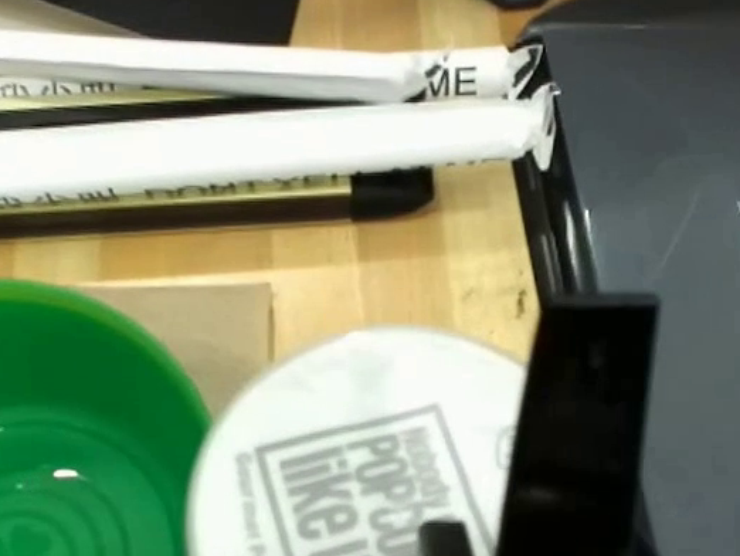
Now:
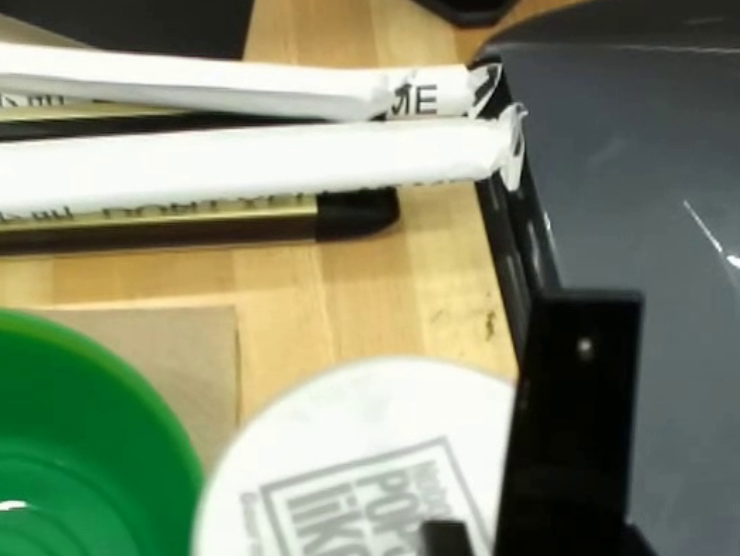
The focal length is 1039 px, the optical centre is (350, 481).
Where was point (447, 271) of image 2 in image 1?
[480, 251]
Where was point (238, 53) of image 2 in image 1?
[285, 38]
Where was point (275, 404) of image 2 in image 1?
[276, 371]
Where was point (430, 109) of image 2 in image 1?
[469, 91]
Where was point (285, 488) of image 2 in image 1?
[279, 450]
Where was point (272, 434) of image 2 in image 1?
[271, 399]
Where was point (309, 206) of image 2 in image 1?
[343, 186]
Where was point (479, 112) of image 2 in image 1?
[518, 93]
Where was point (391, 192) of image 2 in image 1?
[426, 172]
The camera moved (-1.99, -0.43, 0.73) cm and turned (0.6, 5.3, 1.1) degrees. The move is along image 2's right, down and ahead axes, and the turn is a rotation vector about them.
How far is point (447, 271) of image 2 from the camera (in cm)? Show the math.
In image 1: (480, 251)
Lens distortion: small
Corrected for the turn = (480, 251) rotated by (-0.6, -5.3, -1.1) degrees = (379, 262)
Shift in x = 379 - 447 = -68 px
Pixels from centre = 379 - 350 = 29 px
Depth = (focal length · move right - pixels from centre · move ahead) / shift = (1039 · (-1.99) - 29 · 0.73) / (-68) = (-2067.61 - 21.17) / (-68) = -2088.78 / (-68) = 30.7 cm
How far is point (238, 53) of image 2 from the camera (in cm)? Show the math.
In image 1: (285, 38)
Lens distortion: small
Corrected for the turn = (285, 38) rotated by (-0.6, -5.3, -1.1) degrees = (180, 48)
Shift in x = 180 - 238 = -58 px
Pixels from centre = 180 - 350 = -170 px
Depth = (focal length · move right - pixels from centre · move ahead) / shift = (1039 · (-1.99) - (-170) · 0.73) / (-58) = (-2067.61 - (-124.1)) / (-58) = -1943.51 / (-58) = 33.5 cm
